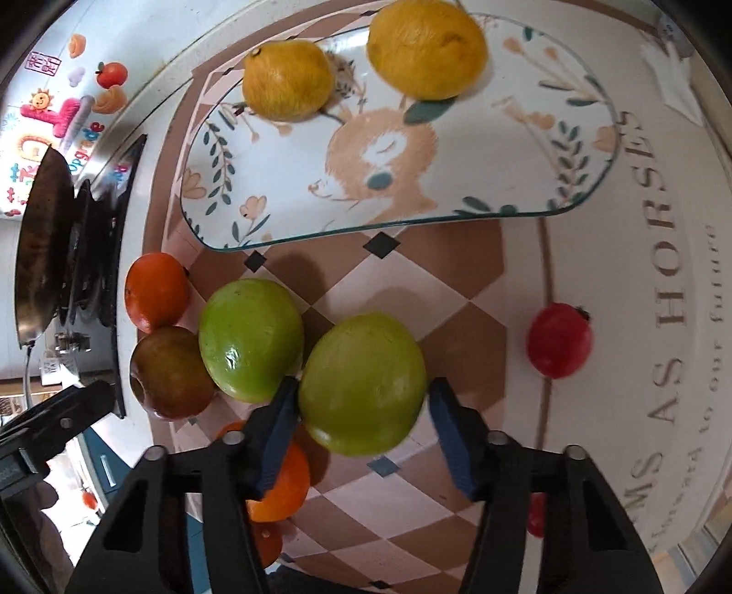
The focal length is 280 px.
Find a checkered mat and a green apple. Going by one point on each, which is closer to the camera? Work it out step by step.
Checkered mat: pixel (462, 329), depth ~ 12.9 cm
Green apple: pixel (363, 384), depth ~ 9.5 cm
Depths: 9.5 < 12.9
Answer: green apple
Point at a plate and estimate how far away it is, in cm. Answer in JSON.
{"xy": [481, 182], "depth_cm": 11.5}
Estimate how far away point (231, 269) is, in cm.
17.7
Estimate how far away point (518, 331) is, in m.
0.12
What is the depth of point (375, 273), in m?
0.14
